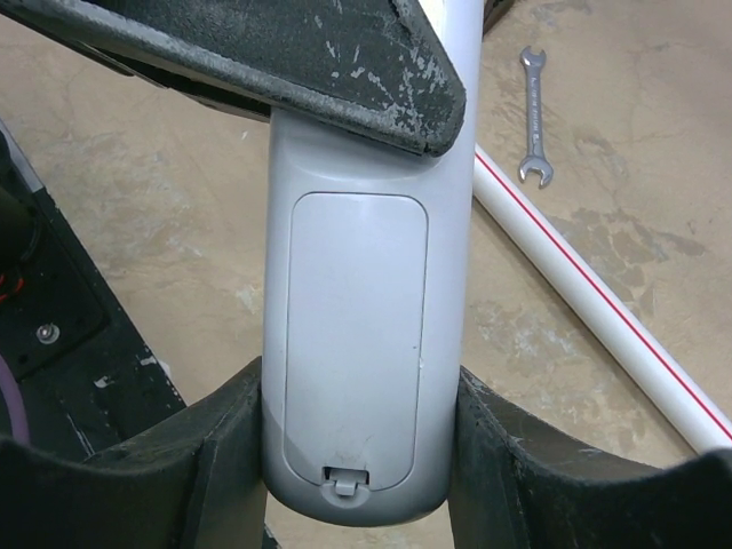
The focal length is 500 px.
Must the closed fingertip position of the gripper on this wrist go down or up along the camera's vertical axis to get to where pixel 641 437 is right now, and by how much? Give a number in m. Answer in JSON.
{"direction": "down", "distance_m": 0.069}

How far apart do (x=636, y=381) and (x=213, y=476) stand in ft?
0.950

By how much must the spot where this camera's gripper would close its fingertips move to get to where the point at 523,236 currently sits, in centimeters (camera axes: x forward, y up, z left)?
(17.7, 5.3, -10.5)

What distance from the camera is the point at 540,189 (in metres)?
0.363

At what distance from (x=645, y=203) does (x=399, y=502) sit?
33.7 centimetres

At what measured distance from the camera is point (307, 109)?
0.292 ft

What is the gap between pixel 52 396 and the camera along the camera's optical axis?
307 mm

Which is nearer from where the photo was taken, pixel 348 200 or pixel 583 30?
pixel 348 200

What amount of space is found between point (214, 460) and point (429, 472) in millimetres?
47

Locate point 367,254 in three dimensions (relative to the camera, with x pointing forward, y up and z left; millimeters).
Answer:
(99, 4, 0)

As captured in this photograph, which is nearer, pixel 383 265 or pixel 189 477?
pixel 189 477

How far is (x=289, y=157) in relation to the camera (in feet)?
0.329

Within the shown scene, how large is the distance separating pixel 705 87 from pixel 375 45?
43.1cm

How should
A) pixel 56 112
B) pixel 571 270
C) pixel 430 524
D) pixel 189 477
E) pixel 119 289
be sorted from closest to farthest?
pixel 189 477
pixel 430 524
pixel 571 270
pixel 119 289
pixel 56 112

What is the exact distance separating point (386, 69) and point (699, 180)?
371 millimetres

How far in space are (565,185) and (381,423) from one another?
12.41 inches

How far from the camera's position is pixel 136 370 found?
31.6cm

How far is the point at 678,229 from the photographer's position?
0.349 m

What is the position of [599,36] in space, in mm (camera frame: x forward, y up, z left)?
(424, 204, -200)

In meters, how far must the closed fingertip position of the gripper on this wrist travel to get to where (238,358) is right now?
0.188

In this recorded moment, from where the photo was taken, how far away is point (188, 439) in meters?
0.080

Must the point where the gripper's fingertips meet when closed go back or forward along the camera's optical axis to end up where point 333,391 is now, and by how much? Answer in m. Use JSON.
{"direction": "back", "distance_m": 0.047}

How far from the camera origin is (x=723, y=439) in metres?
0.267

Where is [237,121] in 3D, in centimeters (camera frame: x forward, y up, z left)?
(39.0, 12.0, 10.1)

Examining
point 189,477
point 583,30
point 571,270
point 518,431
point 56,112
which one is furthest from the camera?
point 583,30

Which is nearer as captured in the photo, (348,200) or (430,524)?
(348,200)

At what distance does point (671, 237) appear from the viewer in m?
0.347
